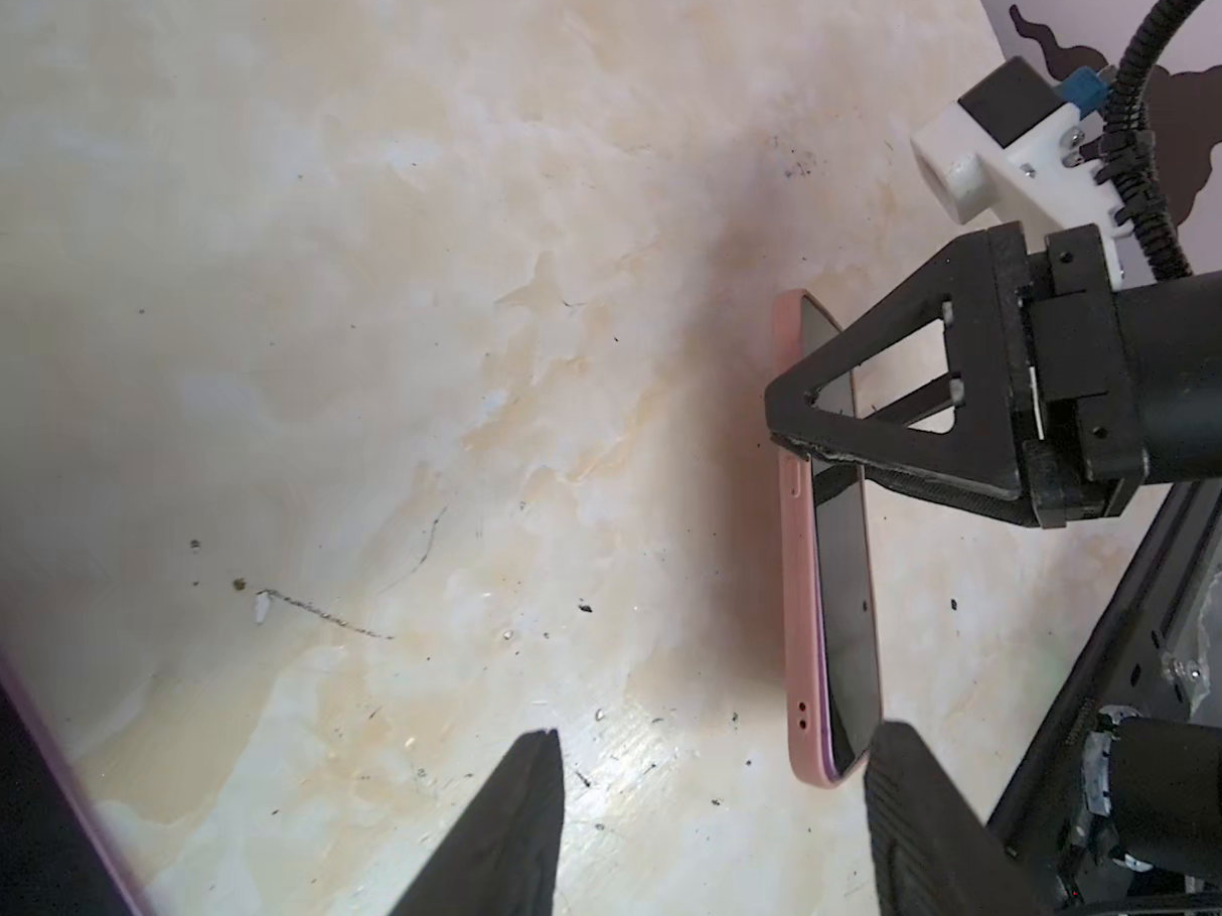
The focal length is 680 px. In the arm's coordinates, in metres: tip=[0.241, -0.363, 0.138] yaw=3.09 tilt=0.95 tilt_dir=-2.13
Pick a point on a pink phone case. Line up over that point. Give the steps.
Pink phone case: pixel (811, 749)
Going straight down, the gripper lands at: (453, 700)
Gap right in the picture ≈ 0.090 m
Gap up in the picture ≈ -0.013 m
Picture right, in the arm's axes = (cos(yaw), sin(yaw)) = (cos(3.09), sin(3.09)) = (-0.999, 0.052)
Picture up, in the arm's axes = (-sin(yaw), cos(yaw)) = (-0.052, -0.999)
Move = gap right · picture right + gap up · picture up = 0.090 · (-0.999, 0.052) + (-0.013) · (-0.052, -0.999) = (-0.089, 0.018) m
Target = tip + move = (0.241, -0.363) + (-0.089, 0.018) = (0.152, -0.345) m
Distance to move = √((-0.089)² + 0.018²) = 0.091 m
Lined up already (within 0.02 m)? 0.091 ≥ 0.02, so no
